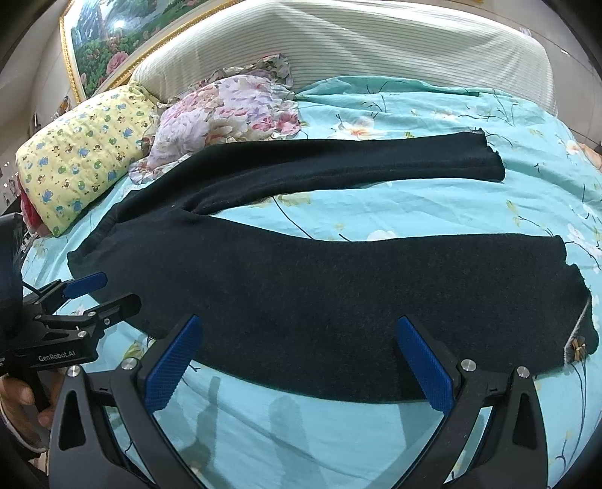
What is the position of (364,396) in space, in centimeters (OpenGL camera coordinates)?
(3.6, -8.2, -10.6)

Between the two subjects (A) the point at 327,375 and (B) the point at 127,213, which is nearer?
(A) the point at 327,375

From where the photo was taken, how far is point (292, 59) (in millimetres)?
438

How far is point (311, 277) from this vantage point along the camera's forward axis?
175mm

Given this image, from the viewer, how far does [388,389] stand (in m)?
0.104

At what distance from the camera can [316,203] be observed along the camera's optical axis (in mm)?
250

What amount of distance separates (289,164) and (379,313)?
259 millimetres

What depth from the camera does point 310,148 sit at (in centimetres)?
32.8

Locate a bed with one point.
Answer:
(414,211)

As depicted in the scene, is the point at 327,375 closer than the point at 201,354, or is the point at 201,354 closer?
the point at 327,375

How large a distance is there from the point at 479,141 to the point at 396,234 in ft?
0.720

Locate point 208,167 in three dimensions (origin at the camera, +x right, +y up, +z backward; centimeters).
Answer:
(-14.8, 13.1, -34.1)

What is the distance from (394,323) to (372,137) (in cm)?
33.2

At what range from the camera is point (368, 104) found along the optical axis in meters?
0.419

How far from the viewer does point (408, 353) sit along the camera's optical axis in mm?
95

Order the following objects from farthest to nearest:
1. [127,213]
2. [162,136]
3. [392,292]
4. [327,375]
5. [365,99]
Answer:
[162,136] > [365,99] > [127,213] > [392,292] > [327,375]

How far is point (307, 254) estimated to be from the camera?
19.3 cm
